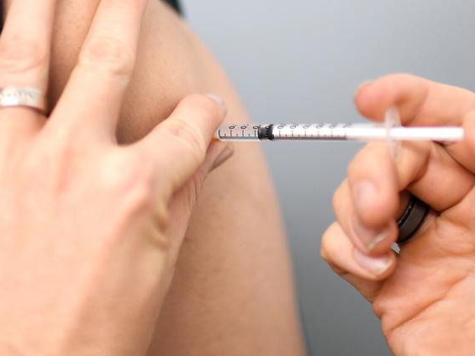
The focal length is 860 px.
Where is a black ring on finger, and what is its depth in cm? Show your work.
Position in the image: (412, 219)
Edge pixels: (399, 243), (421, 201)
Size in pixels = √((421 − 399)² + (243 − 201)²) = 47 px
Actual size ≈ 1.7 cm
Depth = focal length × actual size / size in pixels = 860 × 1.7 / 47 = 31.1 cm
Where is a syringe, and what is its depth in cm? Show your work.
Position in the image: (337, 132)
Edge pixels: (218, 132), (463, 133)
Size in pixels = √((463 − 218)² + (133 − 132)²) = 245 px
Actual size ≈ 9.0 cm
Depth = focal length × actual size / size in pixels = 860 × 9.0 / 245 = 31.6 cm
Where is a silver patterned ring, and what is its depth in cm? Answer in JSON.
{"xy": [14, 99], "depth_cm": 28.5}
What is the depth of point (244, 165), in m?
0.376
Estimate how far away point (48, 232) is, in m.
0.273
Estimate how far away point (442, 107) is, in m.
0.305
